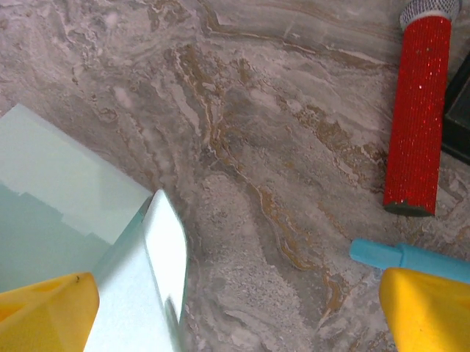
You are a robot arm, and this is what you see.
pre-approach TCP alignment for the red microphone at (417, 110) - Right: 157 millimeters, then up: 19 millimeters
range to the teal-blue microphone at (400, 255) from gripper tips - 187 millimeters
fingertip plane to the red microphone at (417, 110) - 178 millimeters
